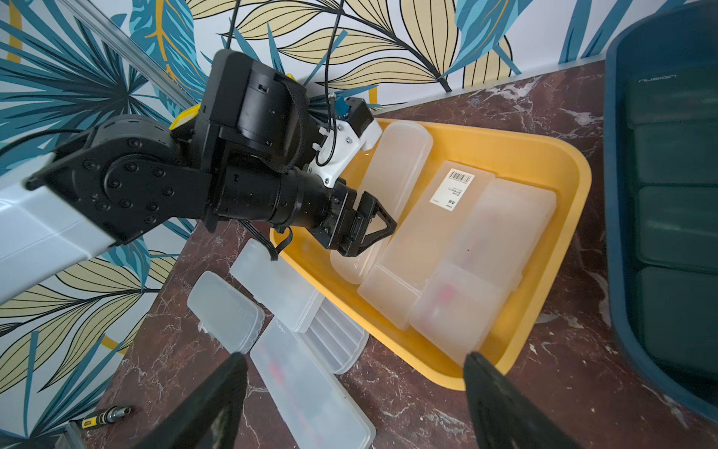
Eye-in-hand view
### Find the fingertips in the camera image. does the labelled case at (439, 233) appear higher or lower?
higher

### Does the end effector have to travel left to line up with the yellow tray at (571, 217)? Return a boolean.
false

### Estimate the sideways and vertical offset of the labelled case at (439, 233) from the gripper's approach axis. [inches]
4.1 inches right, then 2.4 inches down

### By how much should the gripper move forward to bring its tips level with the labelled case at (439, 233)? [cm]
20.9 centimeters

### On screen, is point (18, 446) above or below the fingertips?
below

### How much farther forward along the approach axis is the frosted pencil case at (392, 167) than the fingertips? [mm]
270 millimeters

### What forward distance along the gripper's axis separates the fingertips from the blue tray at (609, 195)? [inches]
5.2 inches

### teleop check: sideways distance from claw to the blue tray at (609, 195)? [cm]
20.9 centimeters right

